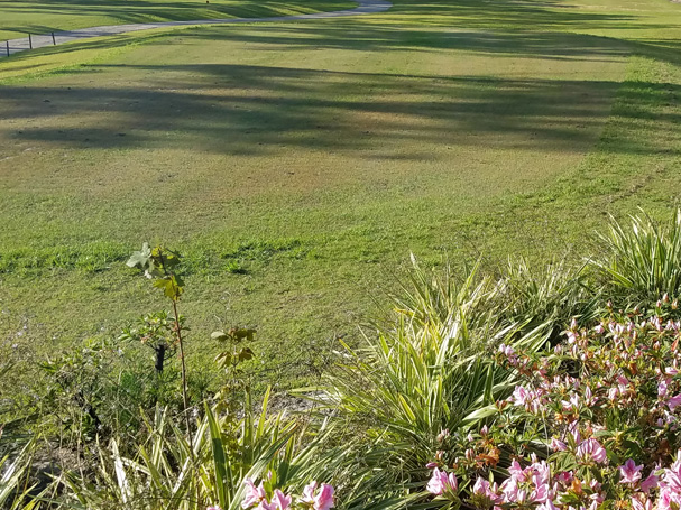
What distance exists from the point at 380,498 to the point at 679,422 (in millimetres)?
1329

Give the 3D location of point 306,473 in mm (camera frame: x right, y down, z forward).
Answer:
(-124, 809, 3355)

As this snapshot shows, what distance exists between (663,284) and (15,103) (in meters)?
13.2

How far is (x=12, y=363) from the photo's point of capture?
5.17 metres

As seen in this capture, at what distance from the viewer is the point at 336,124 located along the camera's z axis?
1516 centimetres

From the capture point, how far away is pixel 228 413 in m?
3.99

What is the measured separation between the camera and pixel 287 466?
3.37 metres

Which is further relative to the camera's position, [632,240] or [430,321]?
[632,240]

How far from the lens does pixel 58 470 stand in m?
4.39

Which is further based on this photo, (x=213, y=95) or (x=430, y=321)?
(x=213, y=95)

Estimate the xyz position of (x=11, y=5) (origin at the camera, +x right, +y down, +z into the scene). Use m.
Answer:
(-15.87, -12.10, 46.80)

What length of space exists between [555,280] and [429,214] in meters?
4.67

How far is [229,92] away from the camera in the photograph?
688 inches

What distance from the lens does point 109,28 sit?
34.7m

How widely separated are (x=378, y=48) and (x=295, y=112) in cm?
840

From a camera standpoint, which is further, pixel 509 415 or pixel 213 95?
pixel 213 95

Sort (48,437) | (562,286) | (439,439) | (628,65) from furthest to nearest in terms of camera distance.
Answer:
(628,65) > (562,286) > (48,437) > (439,439)

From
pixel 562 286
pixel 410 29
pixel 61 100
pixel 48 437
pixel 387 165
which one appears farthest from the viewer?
pixel 410 29

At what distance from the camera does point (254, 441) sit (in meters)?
3.63

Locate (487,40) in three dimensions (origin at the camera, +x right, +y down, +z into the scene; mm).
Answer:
(4142, -6011, 25756)

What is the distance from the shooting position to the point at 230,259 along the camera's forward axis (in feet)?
30.0

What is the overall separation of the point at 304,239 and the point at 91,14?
3405 centimetres

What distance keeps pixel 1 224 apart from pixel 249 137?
4820 mm
